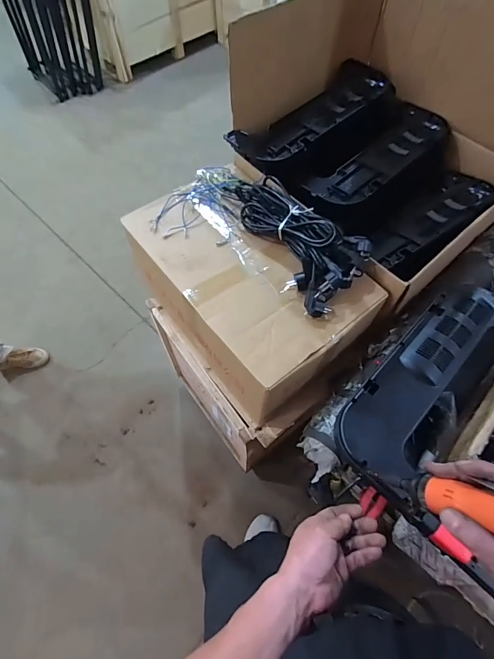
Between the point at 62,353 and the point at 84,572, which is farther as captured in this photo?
the point at 62,353

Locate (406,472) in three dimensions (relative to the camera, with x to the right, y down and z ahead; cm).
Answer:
(26.1, 23.4, 56.3)

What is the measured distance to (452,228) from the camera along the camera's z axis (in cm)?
83.3

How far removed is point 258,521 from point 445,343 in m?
0.960

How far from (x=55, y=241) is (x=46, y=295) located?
1.182ft

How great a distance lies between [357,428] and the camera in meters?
0.601

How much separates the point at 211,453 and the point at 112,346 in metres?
0.735

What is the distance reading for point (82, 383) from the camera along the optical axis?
1.632 meters

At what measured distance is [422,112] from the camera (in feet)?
3.296

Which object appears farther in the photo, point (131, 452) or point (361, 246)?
point (131, 452)

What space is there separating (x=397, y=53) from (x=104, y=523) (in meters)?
1.928

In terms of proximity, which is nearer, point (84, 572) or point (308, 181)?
point (308, 181)

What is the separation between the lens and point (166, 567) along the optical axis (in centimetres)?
137.2

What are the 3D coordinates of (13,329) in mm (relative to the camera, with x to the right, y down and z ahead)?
(-1157, -1, 1705)

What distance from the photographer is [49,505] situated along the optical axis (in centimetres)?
140.0

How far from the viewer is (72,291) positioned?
179.9cm

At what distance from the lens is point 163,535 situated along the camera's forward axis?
1.419m

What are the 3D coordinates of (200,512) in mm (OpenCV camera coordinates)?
(-180, 713, 1337)

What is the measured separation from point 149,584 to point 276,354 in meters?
1.269

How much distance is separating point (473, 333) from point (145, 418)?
1.309 m

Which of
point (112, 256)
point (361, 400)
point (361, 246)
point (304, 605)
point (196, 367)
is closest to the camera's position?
point (304, 605)

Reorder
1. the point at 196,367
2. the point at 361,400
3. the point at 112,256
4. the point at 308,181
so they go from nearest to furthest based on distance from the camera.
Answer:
the point at 361,400
the point at 308,181
the point at 196,367
the point at 112,256

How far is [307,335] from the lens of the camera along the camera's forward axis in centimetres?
67.4
